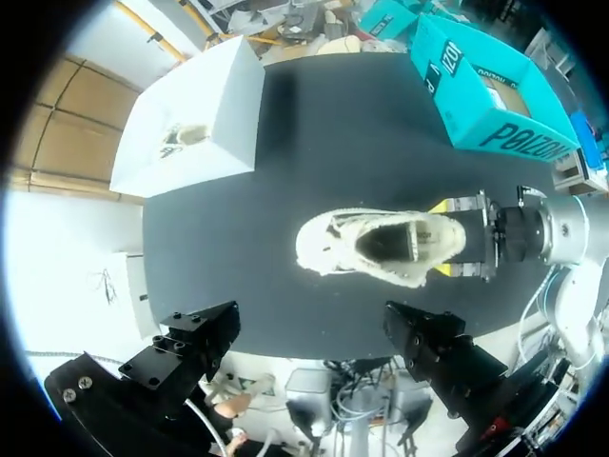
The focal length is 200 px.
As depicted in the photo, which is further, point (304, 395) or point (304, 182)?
point (304, 395)

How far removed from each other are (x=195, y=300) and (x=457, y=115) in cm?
64.8

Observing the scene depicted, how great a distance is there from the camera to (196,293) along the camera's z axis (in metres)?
0.387

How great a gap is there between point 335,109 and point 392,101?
120 millimetres

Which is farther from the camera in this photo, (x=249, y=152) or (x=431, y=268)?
(x=249, y=152)

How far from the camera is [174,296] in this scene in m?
0.404

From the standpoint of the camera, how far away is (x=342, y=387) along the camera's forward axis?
85.4 centimetres

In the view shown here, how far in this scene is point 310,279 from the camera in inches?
13.23

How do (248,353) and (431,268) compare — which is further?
(248,353)

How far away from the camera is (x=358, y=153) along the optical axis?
0.326m

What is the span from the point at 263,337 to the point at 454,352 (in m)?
0.373

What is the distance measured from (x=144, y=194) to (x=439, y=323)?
61.2cm

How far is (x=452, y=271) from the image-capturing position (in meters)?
0.243

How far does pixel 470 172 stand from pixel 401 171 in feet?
0.502

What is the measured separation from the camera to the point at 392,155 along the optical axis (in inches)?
12.36

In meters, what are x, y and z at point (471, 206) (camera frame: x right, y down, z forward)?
(0.233, -0.041, 0.220)

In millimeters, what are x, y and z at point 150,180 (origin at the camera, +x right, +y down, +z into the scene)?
(-333, -114, 311)

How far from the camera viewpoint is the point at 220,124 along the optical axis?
24.1 cm

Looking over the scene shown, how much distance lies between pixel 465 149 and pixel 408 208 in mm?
190

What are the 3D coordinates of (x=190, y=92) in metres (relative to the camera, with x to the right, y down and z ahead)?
(-0.344, -0.408, 0.392)

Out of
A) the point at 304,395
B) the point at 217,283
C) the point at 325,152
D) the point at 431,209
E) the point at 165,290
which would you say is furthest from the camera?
the point at 304,395

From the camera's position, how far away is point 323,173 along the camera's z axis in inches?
13.28

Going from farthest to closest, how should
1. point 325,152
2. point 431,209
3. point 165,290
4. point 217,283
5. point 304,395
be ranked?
point 304,395 → point 165,290 → point 217,283 → point 325,152 → point 431,209
